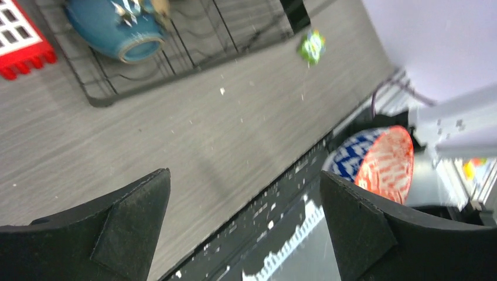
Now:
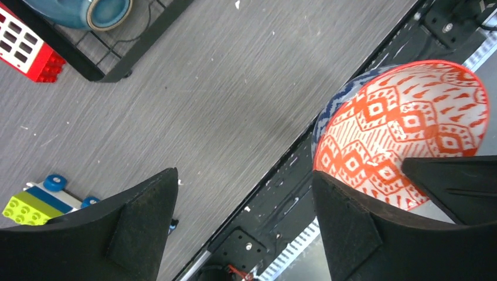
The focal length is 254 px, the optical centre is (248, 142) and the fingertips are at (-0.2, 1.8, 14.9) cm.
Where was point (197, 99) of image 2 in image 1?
[165, 150]
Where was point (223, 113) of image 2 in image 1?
[185, 169]
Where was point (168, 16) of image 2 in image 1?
[171, 78]
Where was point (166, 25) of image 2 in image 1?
[165, 82]
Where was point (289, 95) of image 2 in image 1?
[242, 170]
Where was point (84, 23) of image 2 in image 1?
[117, 49]
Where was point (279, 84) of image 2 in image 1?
[237, 158]
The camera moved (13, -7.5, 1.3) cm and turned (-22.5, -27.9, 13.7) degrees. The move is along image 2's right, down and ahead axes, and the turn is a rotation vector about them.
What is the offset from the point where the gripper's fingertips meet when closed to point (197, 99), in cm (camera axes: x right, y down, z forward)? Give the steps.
In image 1: (165, 150)
Lens distortion: small
With the camera's turn undone = (165, 150) rotated by (22.5, 27.9, -13.7) degrees = (283, 52)
Parallax in x = 283 - 197 = 86 px
Pixels from centre = 283 - 248 = 35 px
Depth = (focal length * move right - pixels from centre * move ahead) / parallax = (254 * 13 - 35 * 1.3) / 86 = (3302 - 45.5) / 86 = 3256.5 / 86 = 37.9 cm
Right of the camera = (x - centre x) * depth / focal length = (197 - 248) * 37.9 / 254 = -7.6 cm
Down from the camera = (y - centre y) * depth / focal length = (99 - 142) * 37.9 / 254 = -6.4 cm
Offset = (right, down, depth) - fingertips = (-7.6, -6.4, 37.9) - (-0.2, 1.8, 14.9) = (-7.4, -8.2, 23.0) cm
If I closed now, would that point be between the fingertips? no
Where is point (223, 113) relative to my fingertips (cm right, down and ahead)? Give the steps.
In image 1: (185, 169)
Lens distortion: small
With the camera's turn undone = (185, 169) rotated by (22.5, 27.9, -13.7) degrees = (307, 65)
Parallax in x = 307 - 223 = 84 px
Pixels from centre = 307 - 248 = 59 px
Depth = (focal length * move right - pixels from centre * move ahead) / parallax = (254 * 13 - 59 * 1.3) / 84 = (3302 - 76.7) / 84 = 3225.3 / 84 = 38.4 cm
Right of the camera = (x - centre x) * depth / focal length = (223 - 248) * 38.4 / 254 = -3.8 cm
Down from the camera = (y - centre y) * depth / focal length = (113 - 142) * 38.4 / 254 = -4.4 cm
Offset = (right, down, depth) - fingertips = (-3.8, -4.4, 38.4) - (-0.2, 1.8, 14.9) = (-3.6, -6.2, 23.5) cm
If I closed now, would that point be between the fingertips? no
